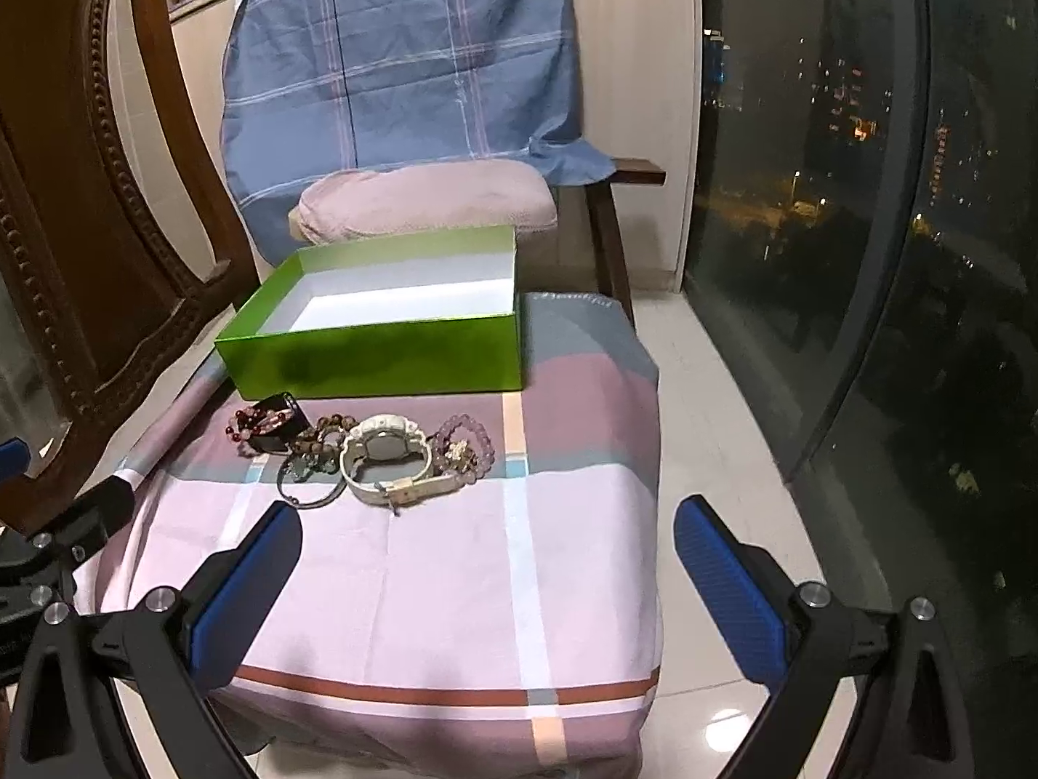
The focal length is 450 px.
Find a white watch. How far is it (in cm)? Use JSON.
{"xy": [381, 439], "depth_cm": 30.2}
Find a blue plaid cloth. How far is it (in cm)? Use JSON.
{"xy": [381, 48], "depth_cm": 87.8}
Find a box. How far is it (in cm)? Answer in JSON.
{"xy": [438, 291], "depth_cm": 51.4}
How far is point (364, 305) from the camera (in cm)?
51.2
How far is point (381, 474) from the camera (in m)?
0.311
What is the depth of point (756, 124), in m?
0.793
